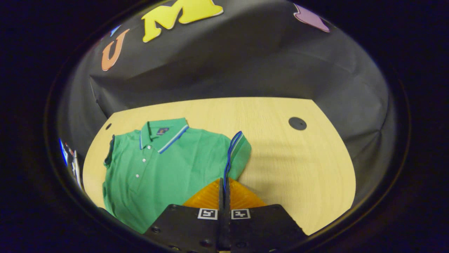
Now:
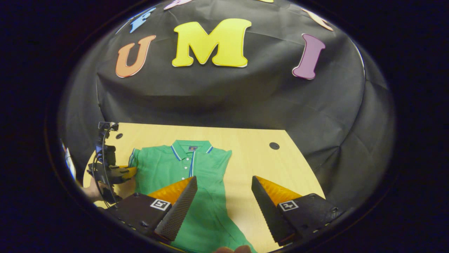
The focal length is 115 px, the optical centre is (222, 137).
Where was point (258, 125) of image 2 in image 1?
[271, 91]
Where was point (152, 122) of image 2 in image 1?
[143, 106]
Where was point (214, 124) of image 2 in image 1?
[206, 95]
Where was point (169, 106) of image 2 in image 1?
[152, 84]
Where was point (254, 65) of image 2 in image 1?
[236, 10]
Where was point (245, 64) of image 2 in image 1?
[221, 11]
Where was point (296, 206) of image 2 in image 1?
on the gripper
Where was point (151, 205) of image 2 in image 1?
on the gripper
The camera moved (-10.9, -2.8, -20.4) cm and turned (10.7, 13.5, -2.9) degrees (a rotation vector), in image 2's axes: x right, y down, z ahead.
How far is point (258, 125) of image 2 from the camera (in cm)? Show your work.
In image 1: (271, 91)
Lens distortion: too large to triangulate
Depth: about 60.3 cm
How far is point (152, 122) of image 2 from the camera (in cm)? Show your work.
In image 1: (143, 106)
Lens distortion: too large to triangulate
Depth: about 64.0 cm
